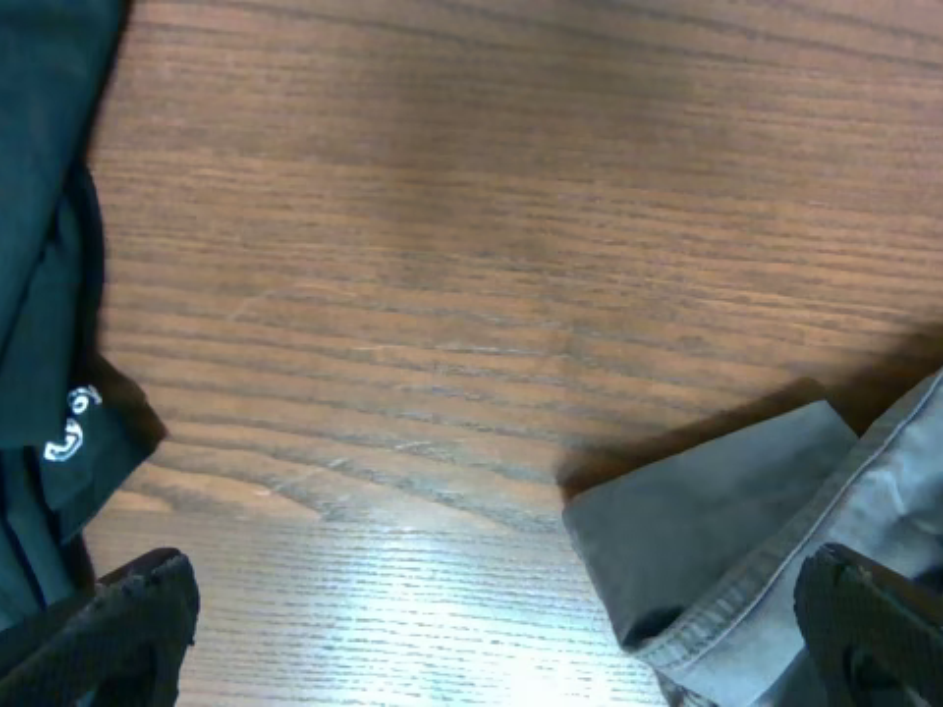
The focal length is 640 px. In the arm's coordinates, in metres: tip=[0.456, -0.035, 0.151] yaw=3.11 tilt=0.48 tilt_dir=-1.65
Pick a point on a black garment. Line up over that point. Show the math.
Black garment: at (8, 440)
Where the gripper would land: (486, 447)
Offset right in the image ≈ -0.173 m
Offset up in the image ≈ 0.004 m
Image right, in the arm's axes = (cos(yaw), sin(yaw)) = (cos(3.11), sin(3.11)) = (-1.000, 0.032)
Image up, in the arm's axes = (-sin(yaw), cos(yaw)) = (-0.032, -1.000)
Move = offset right * image right + offset up * image up = -0.173 * (-1.000, 0.032) + 0.004 * (-0.032, -1.000) = (0.173, -0.010) m
Goal = tip + move = (0.456, -0.035) + (0.173, -0.010) = (0.629, -0.045) m
Length of the move = sqrt(0.173^2 + (-0.010)^2) = 0.173 m
Lined up before the move (within 0.02 m)? 0.173 >= 0.02, so no
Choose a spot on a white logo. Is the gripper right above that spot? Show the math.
White logo: at (83, 395)
Where the gripper would land: (486, 447)
Offset right in the image ≈ -0.151 m
Offset up in the image ≈ 0.020 m
Image right, in the arm's axes = (cos(yaw), sin(yaw)) = (cos(3.11), sin(3.11)) = (-1.000, 0.032)
Image up, in the arm's axes = (-sin(yaw), cos(yaw)) = (-0.032, -1.000)
Move = offset right * image right + offset up * image up = -0.151 * (-1.000, 0.032) + 0.020 * (-0.032, -1.000) = (0.150, -0.025) m
Goal = tip + move = (0.456, -0.035) + (0.150, -0.025) = (0.606, -0.060) m
Length of the move = sqrt(0.150^2 + (-0.025)^2) = 0.152 m
Lined up (within 0.02 m)? 0.152 >= 0.02, so no
